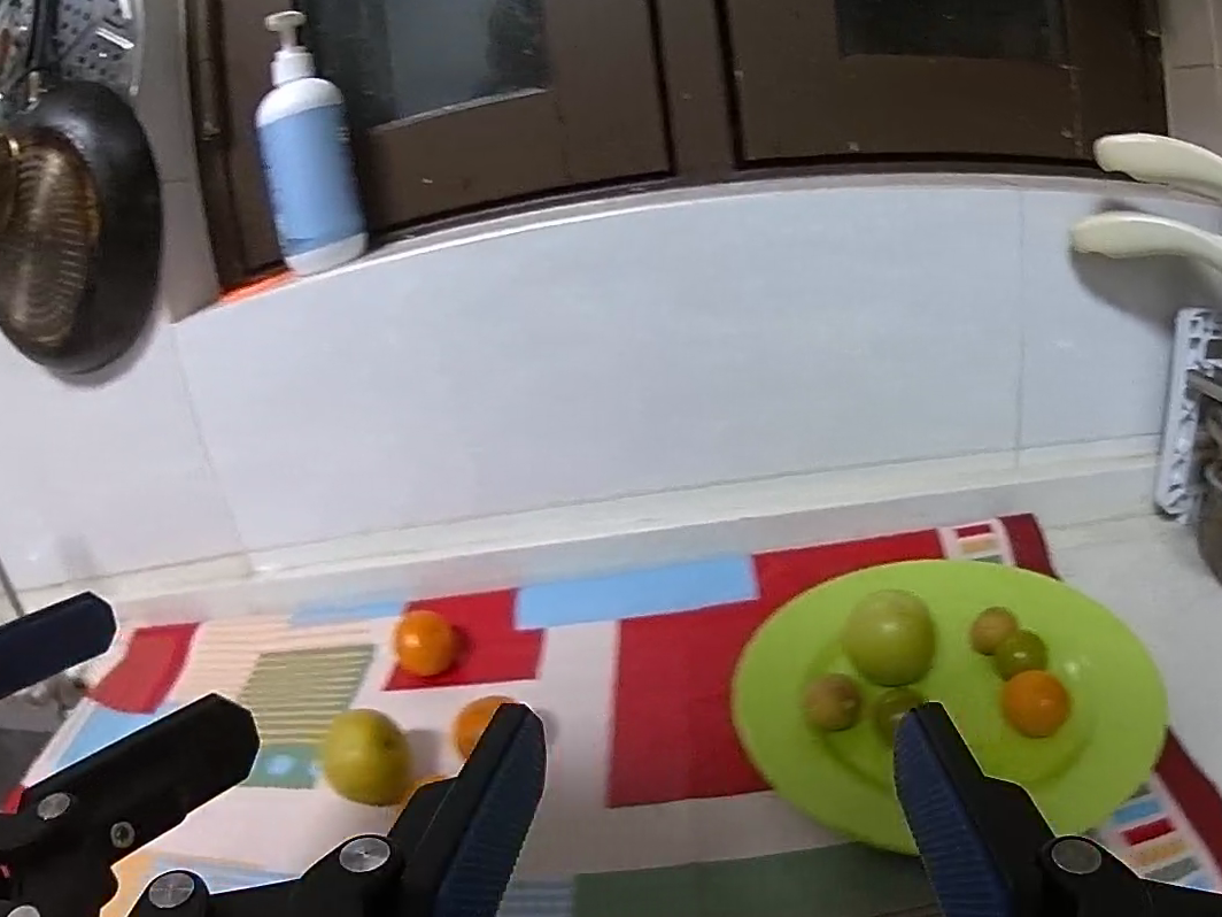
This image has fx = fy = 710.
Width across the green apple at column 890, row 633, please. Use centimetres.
That'd be about 4.9 centimetres.
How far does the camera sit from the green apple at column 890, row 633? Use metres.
Estimated at 0.345 metres.
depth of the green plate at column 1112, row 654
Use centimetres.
Looks like 33.4 centimetres.
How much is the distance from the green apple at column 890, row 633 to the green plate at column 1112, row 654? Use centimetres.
Straight line: 12.6 centimetres.
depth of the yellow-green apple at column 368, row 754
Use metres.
Roughly 0.301 metres from the viewpoint.
